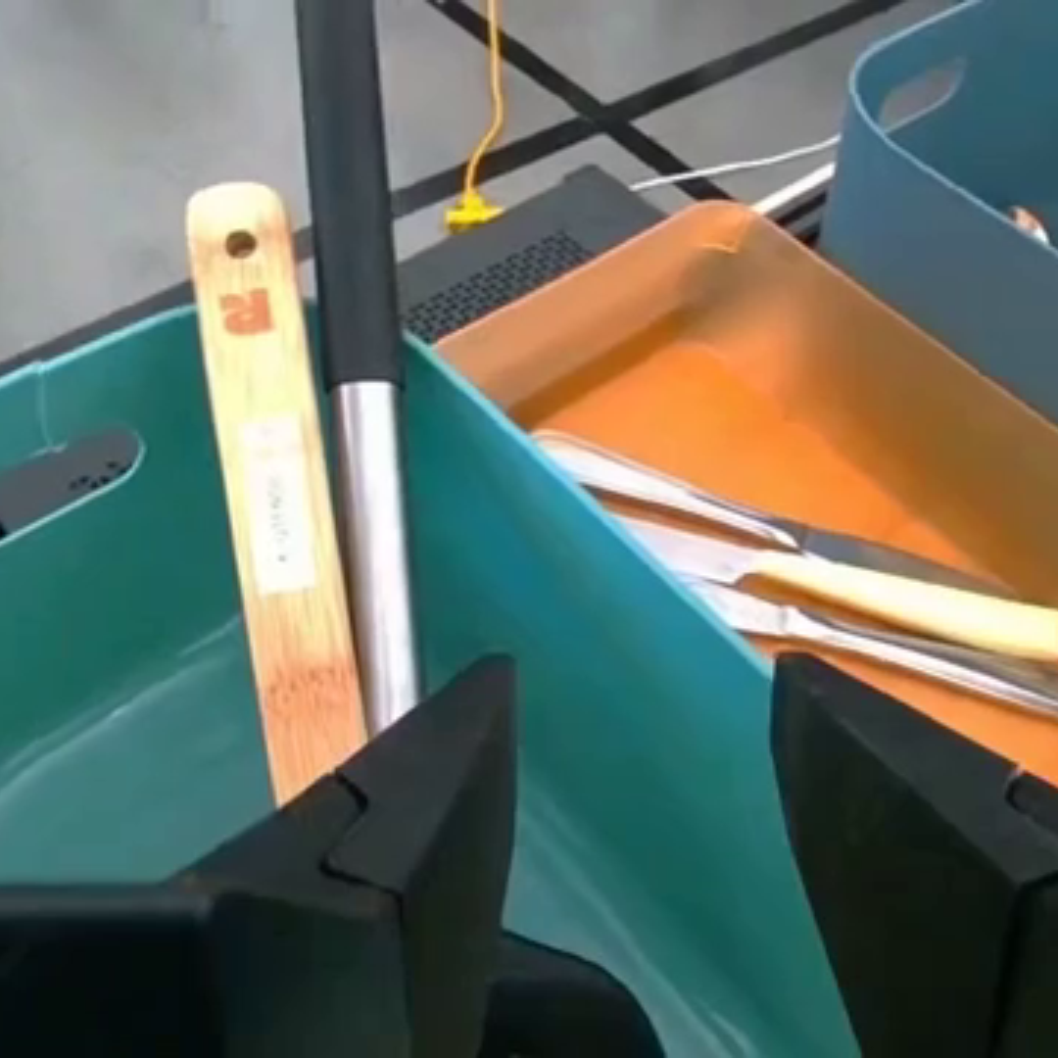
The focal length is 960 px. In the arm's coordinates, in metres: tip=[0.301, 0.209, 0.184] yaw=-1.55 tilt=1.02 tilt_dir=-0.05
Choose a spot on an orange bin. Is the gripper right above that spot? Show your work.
Orange bin: pixel (792, 415)
Where the gripper would land: (552, 969)
Offset right in the picture ≈ 0.105 m
Offset up in the picture ≈ 0.235 m
Picture right, in the arm's axes = (cos(yaw), sin(yaw)) = (cos(-1.55), sin(-1.55)) = (0.021, -1.000)
Picture up, in the arm's axes = (-sin(yaw), cos(yaw)) = (1.000, 0.021)
Move = offset right * picture right + offset up * picture up = 0.105 * (0.021, -1.000) + 0.235 * (1.000, 0.021) = (0.237, -0.100) m
Target = tip + move = (0.301, 0.209) + (0.237, -0.100) = (0.538, 0.109) m
Distance to move = sqrt(0.237^2 + (-0.100)^2) = 0.257 m
Lined up (within 0.02 m)? 0.257 >= 0.02, so no
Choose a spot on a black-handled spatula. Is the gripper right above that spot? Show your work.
Black-handled spatula: pixel (345, 177)
Where the gripper would land: (552, 969)
Offset right in the picture ≈ -0.060 m
Offset up in the picture ≈ 0.160 m
Picture right, in the arm's axes = (cos(yaw), sin(yaw)) = (cos(-1.55), sin(-1.55)) = (0.021, -1.000)
Picture up, in the arm's axes = (-sin(yaw), cos(yaw)) = (1.000, 0.021)
Move = offset right * picture right + offset up * picture up = -0.060 * (0.021, -1.000) + 0.160 * (1.000, 0.021) = (0.159, 0.063) m
Target = tip + move = (0.301, 0.209) + (0.159, 0.063) = (0.460, 0.272) m
Distance to move = sqrt(0.159^2 + 0.063^2) = 0.171 m
Lined up (within 0.02 m)? 0.171 >= 0.02, so no
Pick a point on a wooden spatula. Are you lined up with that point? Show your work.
Wooden spatula: pixel (268, 501)
Where the gripper would land: (552, 969)
Offset right in the picture ≈ -0.068 m
Offset up in the picture ≈ 0.083 m
Picture right, in the arm's axes = (cos(yaw), sin(yaw)) = (cos(-1.55), sin(-1.55)) = (0.021, -1.000)
Picture up, in the arm's axes = (-sin(yaw), cos(yaw)) = (1.000, 0.021)
Move = offset right * picture right + offset up * picture up = -0.068 * (0.021, -1.000) + 0.083 * (1.000, 0.021) = (0.082, 0.070) m
Target = tip + move = (0.301, 0.209) + (0.082, 0.070) = (0.383, 0.279) m
Distance to move = sqrt(0.082^2 + 0.070^2) = 0.108 m
Lined up (within 0.02 m)? 0.108 >= 0.02, so no
